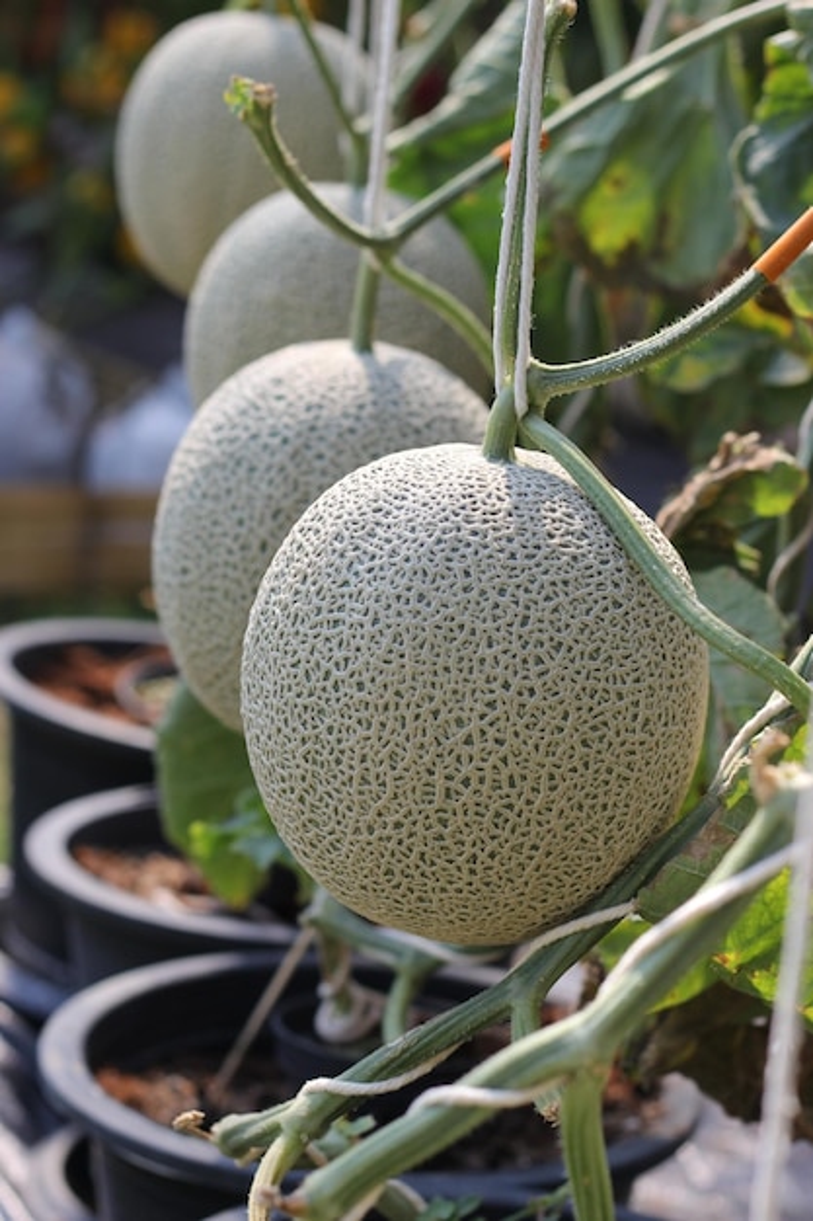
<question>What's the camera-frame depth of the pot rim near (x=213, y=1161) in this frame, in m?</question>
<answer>1.108 meters</answer>
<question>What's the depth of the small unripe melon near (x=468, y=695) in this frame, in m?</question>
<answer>0.826 meters</answer>
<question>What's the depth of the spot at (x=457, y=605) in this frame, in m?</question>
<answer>0.830 meters</answer>
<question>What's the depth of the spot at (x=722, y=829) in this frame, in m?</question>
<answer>0.843 meters</answer>
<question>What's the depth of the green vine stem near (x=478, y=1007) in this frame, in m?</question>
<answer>0.848 meters</answer>
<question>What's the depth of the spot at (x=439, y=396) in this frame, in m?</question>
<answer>1.041 meters</answer>
